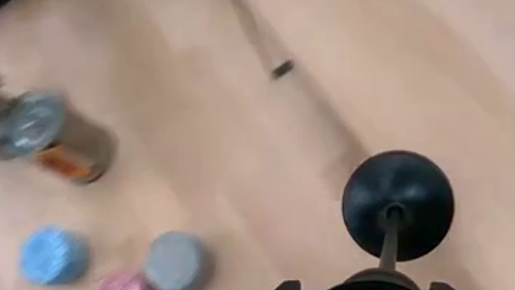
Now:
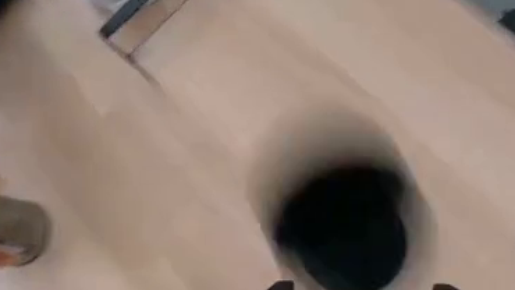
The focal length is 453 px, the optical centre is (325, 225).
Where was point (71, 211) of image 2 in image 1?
[138, 137]
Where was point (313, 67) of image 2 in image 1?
[403, 10]
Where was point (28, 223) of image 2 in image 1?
[98, 141]
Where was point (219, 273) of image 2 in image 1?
[272, 210]
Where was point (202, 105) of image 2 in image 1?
[294, 34]
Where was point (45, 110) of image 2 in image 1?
[123, 43]
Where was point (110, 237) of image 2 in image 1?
[172, 165]
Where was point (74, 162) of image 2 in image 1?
[146, 93]
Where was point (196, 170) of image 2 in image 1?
[262, 113]
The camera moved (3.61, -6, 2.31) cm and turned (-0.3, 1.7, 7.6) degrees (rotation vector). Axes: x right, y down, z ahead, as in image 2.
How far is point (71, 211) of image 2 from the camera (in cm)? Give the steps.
Same point in image 1: (138, 137)
Lens distortion: small
With the camera's turn undone = (138, 137) rotated by (0.3, -1.7, -7.6) degrees = (112, 160)
Disparity in y = 160 - 211 = -51 px
Pixels from centre = 160 - 225 = -65 px
Depth = (focal length * move down - pixels from centre * move ahead) / disparity = (453 * (-6) - (-65) * 2.31) / (-51) = (-2718 - (-150.15)) / (-51) = -2567.85 / (-51) = 50.4 cm
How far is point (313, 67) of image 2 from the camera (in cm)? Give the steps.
Same point in image 1: (403, 10)
Lens distortion: small
With the camera's turn undone = (403, 10) rotated by (0.3, -1.7, -7.6) degrees = (360, 0)
Disparity in y = 0 - 67 = -67 px
Pixels from centre = 0 - 225 = -225 px
Depth = (focal length * move down - pixels from centre * move ahead) / disparity = (453 * (-6) - (-225) * 2.31) / (-67) = (-2718 - (-519.75)) / (-67) = -2198.25 / (-67) = 32.8 cm
